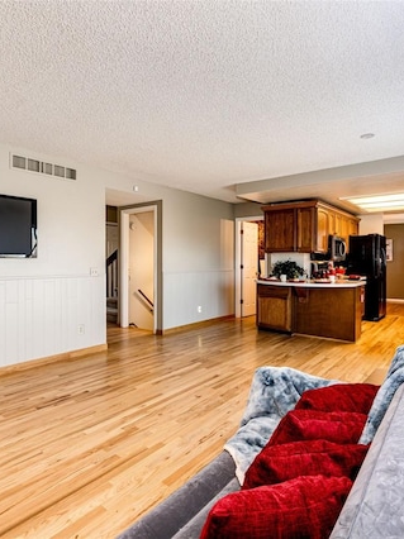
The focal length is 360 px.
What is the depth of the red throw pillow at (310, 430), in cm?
125.8
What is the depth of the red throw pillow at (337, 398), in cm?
160.0
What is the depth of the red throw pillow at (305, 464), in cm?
95.8
